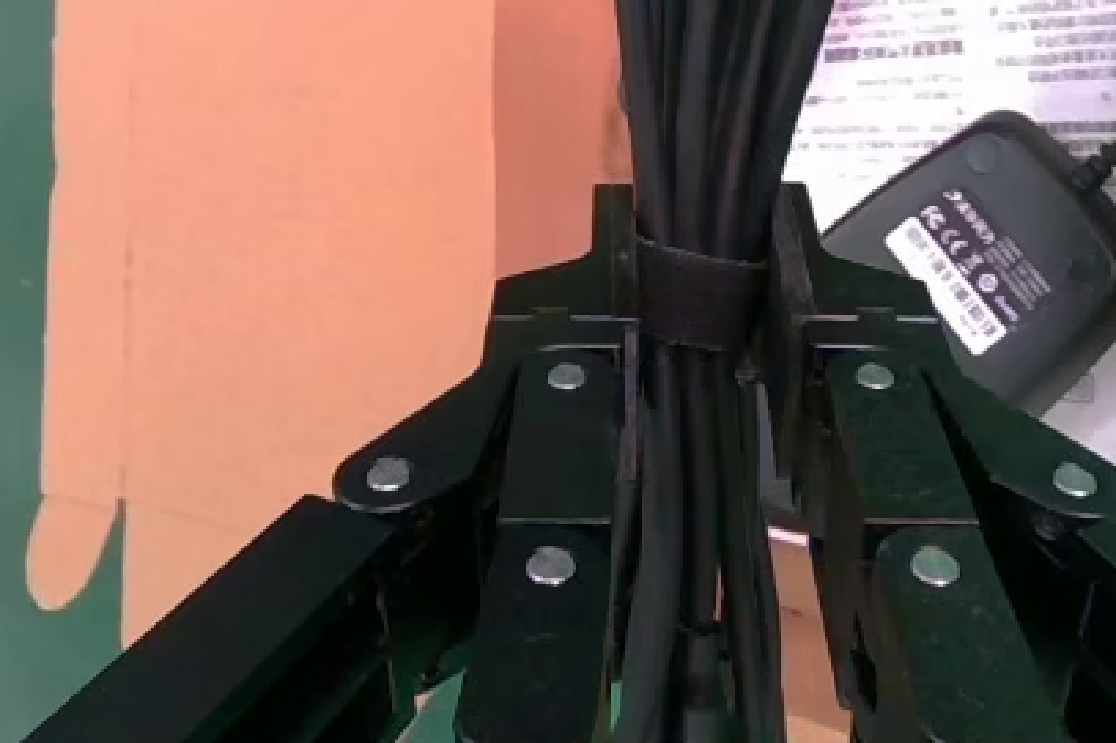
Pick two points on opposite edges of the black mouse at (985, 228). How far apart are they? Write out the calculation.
Actual size: about 5.2 cm
Edge pixels: (913, 163), (1112, 343)
Size in pixels = sqrt((1112 - 913)^2 + (343 - 163)^2) = 268 px
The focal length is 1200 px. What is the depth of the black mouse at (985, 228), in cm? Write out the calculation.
Depth = focal length * actual size / size in pixels = 1200 * 5.2 / 268 = 23.3 cm
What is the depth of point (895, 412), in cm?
11.5
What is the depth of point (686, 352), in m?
0.152
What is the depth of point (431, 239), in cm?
32.2
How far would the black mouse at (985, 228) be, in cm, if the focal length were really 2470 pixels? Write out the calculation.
Depth = focal length * actual size / size in pixels = 2470 * 5.2 / 268 = 47.9 cm
